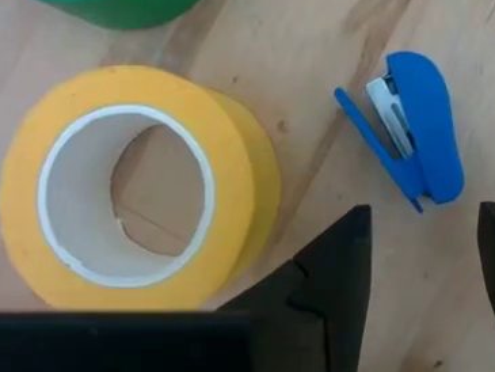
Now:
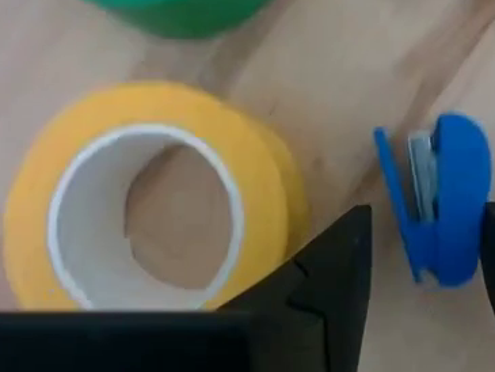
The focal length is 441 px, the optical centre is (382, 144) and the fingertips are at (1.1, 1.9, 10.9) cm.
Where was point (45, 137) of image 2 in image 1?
[23, 130]
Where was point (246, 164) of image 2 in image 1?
[211, 135]
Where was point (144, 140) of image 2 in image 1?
[114, 121]
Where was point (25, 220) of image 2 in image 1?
[18, 211]
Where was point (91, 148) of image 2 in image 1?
[66, 134]
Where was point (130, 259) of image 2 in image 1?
[124, 237]
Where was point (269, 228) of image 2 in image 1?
[238, 195]
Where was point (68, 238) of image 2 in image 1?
[60, 222]
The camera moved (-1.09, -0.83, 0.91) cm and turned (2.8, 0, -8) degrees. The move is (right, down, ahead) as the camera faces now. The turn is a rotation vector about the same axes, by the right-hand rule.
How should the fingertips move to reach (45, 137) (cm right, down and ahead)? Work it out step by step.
In image 1: (23, 130)
Lens distortion: small
Without the rotation = (23, 130) rotated by (-2.8, 0, 8) degrees = (28, 102)
Shift in y = 102 - 137 = -35 px
Pixels from centre = 102 - 144 = -42 px
Depth = (focal length × move down - pixels from centre × move ahead) / shift = (441 × (-0.83) - (-42) × 0.91) / (-35) = (-366.03 - (-38.22)) / (-35) = -327.81 / (-35) = 9.4 cm
Right of the camera = (x - centre x) × depth / focal length = (45 - 382) × 9.4 / 441 = -7.2 cm
Down from the camera = (y - centre y) × depth / focal length = (137 - 144) × 9.4 / 441 = -0.1 cm
Offset = (right, down, depth) - fingertips = (-7.2, -0.1, 9.4) - (1.1, 1.9, 10.9) = (-8.3, -2.0, -1.5) cm
Is that point where the fingertips would close? no
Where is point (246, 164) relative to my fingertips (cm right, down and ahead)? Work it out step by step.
In image 1: (211, 135)
Lens distortion: small
Without the rotation = (211, 135) rotated by (-2.8, 0, 8) degrees = (213, 133)
Shift in x = 213 - 246 = -33 px
Pixels from centre = 213 - 382 = -169 px
Depth = (focal length × move right - pixels from centre × move ahead) / shift = (441 × (-1.09) - (-169) × 0.91) / (-33) = (-480.69 - (-153.79)) / (-33) = -326.9 / (-33) = 9.9 cm
Right of the camera = (x - centre x) × depth / focal length = (246 - 382) × 9.9 / 441 = -3.1 cm
Down from the camera = (y - centre y) × depth / focal length = (164 - 144) × 9.9 / 441 = 0.4 cm
Offset = (right, down, depth) - fingertips = (-3.1, 0.4, 9.9) - (1.1, 1.9, 10.9) = (-4.2, -1.5, -1.0) cm
Is that point where the fingertips would close? maybe
